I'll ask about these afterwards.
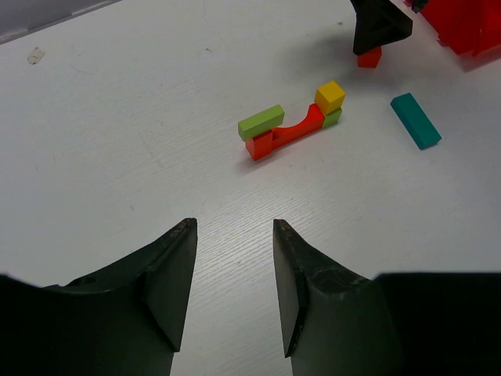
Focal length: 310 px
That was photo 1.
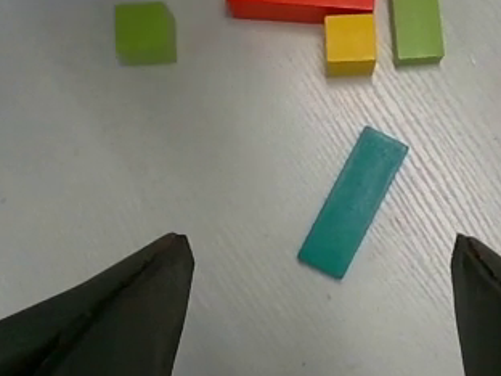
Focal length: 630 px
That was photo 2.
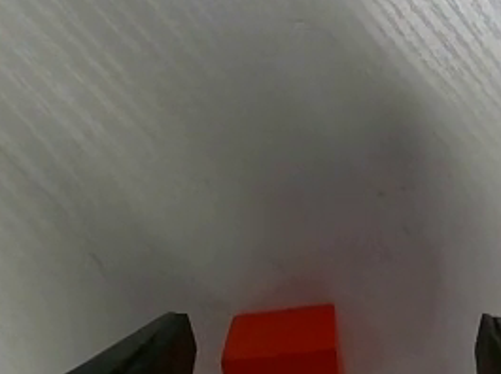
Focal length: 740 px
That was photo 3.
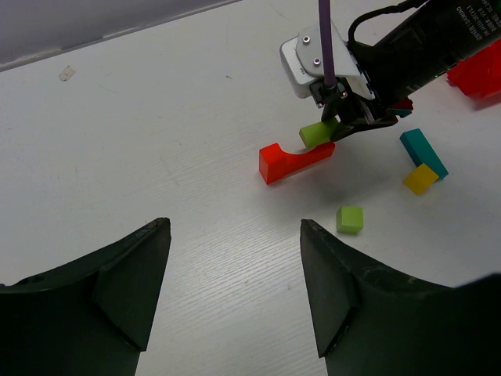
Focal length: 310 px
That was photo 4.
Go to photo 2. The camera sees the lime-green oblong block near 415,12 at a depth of 12.5 in.
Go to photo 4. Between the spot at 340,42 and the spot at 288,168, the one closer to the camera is the spot at 340,42.
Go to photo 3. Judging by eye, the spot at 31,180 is 7.0 in from the camera.
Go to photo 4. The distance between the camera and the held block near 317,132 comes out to 15.0 in.
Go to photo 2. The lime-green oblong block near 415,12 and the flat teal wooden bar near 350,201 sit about 4.1 in from each other.
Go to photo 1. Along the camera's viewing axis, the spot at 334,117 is 15.3 in out.
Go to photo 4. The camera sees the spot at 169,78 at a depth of 19.3 in.
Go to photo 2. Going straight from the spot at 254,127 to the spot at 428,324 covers 5.3 in.
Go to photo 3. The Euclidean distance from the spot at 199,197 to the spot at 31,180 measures 1.5 in.
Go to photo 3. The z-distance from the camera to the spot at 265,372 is 6.1 in.
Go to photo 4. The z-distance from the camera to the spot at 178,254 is 14.5 in.
